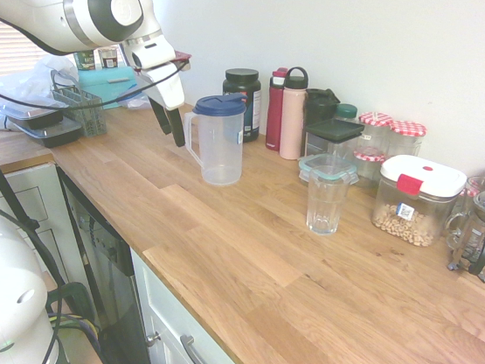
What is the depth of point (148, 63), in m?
0.587
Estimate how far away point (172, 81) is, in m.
0.609
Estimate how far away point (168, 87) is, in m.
0.609
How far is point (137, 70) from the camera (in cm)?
65.2
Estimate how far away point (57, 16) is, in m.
0.514
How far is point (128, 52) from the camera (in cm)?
61.3
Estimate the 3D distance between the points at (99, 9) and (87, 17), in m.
0.023
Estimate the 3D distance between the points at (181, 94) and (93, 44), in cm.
16.1
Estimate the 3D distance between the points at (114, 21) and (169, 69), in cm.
12.2
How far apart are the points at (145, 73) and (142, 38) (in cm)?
5.9
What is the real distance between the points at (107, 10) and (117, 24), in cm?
2.2
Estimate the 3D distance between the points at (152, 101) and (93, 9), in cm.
26.4
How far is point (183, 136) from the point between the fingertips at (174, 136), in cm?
5.3
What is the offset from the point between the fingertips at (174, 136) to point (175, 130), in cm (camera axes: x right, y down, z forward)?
1.4, -0.3, -6.3
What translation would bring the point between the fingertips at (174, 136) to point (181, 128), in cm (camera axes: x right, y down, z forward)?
2.6, -0.9, -5.8
